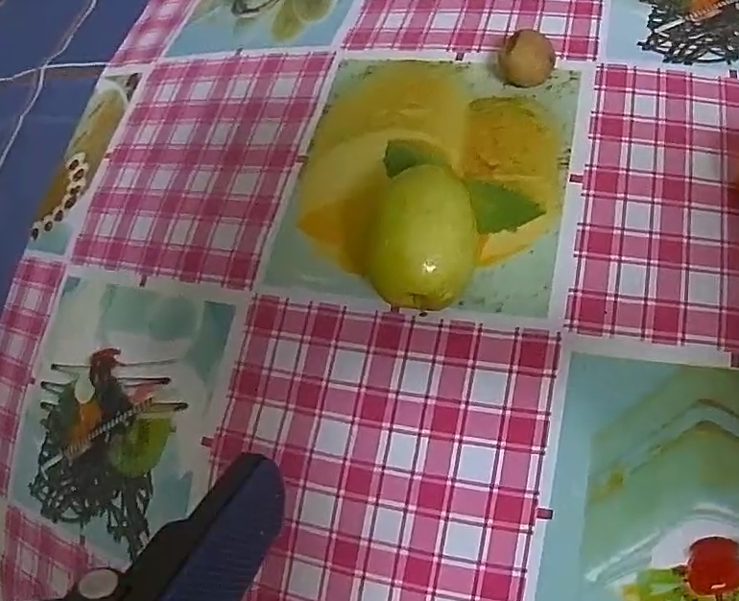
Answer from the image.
**Question:** Does the gap between the lens and the table seen at (409, 436) exceed 40cm? Answer yes or no.
**Answer:** no

**Question:** So how far away from us is the point at (512, 236) in this picture? Roughly is fine.
**Answer:** 21cm

**Question:** What distance is the point at (454, 325) from the camera at? Roughly is fine.
**Answer:** 20cm

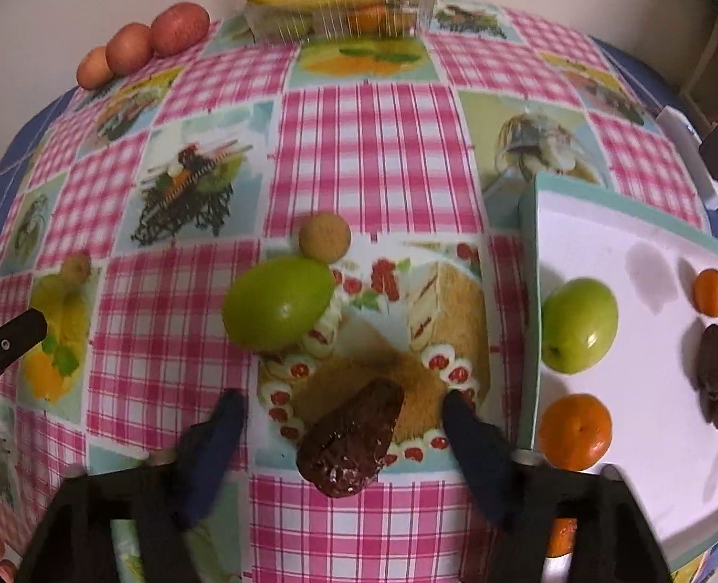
**Question:** Does the gap between the lens and the point at (405, 357) exceed 20cm? Answer yes or no.
**Answer:** no

**Question:** So how far away from us is the dark wrinkled date seen at (350, 439) in this picture? Roughly is fine.
**Answer:** 11cm

**Question:** What distance is the point at (292, 436) from the camera at? Roughly is fine.
**Answer:** 13cm

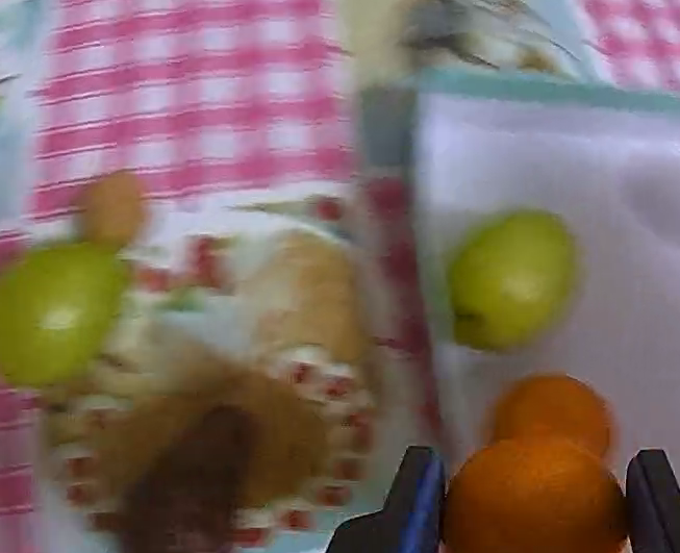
**Question:** Does the gap between the lens and the point at (299, 487) exceed 10cm? Answer yes or no.
**Answer:** yes

**Question:** So how far away from us is the green apple seen at (512, 277) in this picture? Roughly is fine.
**Answer:** 17cm

**Question:** What distance is the point at (333, 462) from the camera at? Roughly is fine.
**Answer:** 18cm

